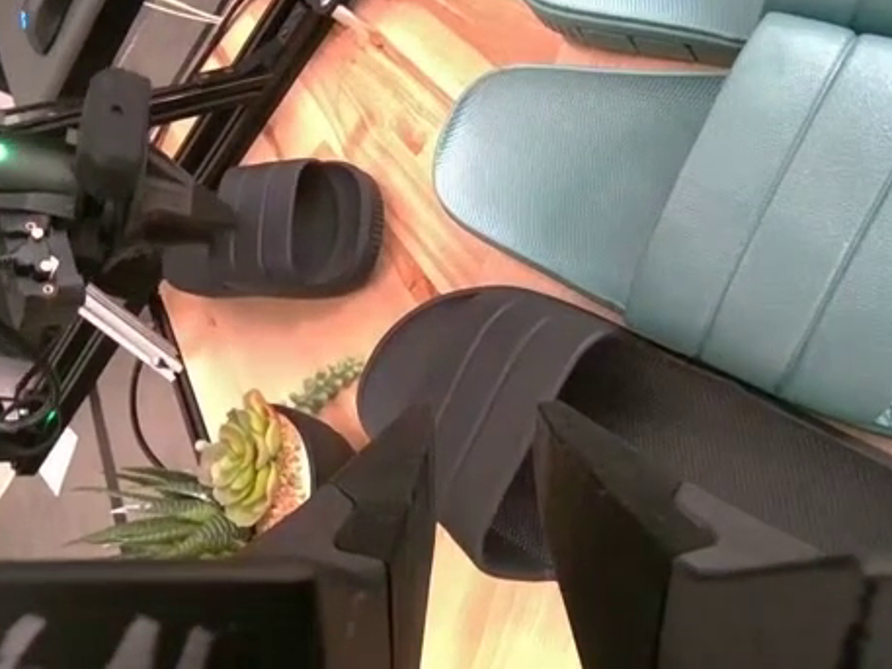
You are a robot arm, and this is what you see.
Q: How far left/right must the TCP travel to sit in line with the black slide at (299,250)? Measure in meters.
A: 0.10 m to the left.
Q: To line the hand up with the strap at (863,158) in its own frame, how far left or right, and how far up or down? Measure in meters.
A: 0.10 m to the right, 0.04 m up.
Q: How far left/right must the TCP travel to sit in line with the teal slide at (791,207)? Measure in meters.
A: 0.09 m to the right.
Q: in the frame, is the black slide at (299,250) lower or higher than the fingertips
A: Higher.
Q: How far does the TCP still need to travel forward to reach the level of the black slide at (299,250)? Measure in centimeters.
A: About 31 cm.
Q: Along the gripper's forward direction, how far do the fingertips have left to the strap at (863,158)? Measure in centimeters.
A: About 7 cm.
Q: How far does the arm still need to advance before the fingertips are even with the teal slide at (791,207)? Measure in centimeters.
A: About 7 cm.
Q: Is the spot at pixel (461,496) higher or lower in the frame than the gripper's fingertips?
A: Lower.
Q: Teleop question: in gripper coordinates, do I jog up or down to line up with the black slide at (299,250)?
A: Down.
